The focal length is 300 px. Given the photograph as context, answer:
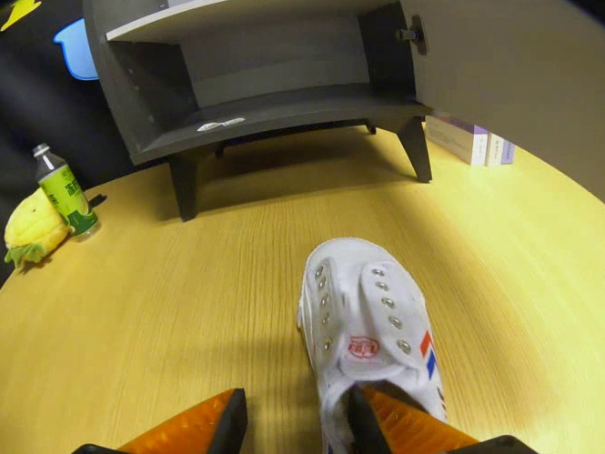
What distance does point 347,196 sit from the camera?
36.9cm

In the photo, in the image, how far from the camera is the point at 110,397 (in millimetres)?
180

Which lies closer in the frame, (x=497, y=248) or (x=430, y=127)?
(x=497, y=248)

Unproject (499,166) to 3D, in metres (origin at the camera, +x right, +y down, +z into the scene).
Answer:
(0.319, -0.126, 0.403)

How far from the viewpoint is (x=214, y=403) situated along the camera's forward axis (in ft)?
0.373

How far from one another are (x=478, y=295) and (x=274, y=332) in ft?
0.578

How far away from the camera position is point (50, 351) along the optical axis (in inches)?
8.89

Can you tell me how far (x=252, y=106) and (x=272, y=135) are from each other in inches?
9.08

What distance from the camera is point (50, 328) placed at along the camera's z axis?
10.13 inches

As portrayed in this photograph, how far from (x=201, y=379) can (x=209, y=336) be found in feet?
0.152

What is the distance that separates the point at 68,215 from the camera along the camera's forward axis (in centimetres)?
38.0

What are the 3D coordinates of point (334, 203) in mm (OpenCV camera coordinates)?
(39, -34, 362)

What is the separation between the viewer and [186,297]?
272 mm

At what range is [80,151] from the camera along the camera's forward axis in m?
0.600

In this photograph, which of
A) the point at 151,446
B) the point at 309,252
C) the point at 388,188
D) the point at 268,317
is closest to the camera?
the point at 151,446

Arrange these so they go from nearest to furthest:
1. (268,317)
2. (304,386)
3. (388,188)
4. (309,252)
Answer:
(304,386) → (268,317) → (309,252) → (388,188)

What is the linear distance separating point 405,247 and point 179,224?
29.3 cm

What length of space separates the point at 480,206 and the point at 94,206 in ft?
2.310

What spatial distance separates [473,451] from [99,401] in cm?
28.5

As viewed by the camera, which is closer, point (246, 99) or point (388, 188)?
point (388, 188)

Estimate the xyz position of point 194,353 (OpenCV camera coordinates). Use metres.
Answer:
(-0.091, 0.118, 0.216)

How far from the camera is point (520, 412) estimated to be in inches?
4.81

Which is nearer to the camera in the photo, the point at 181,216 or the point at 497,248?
the point at 497,248
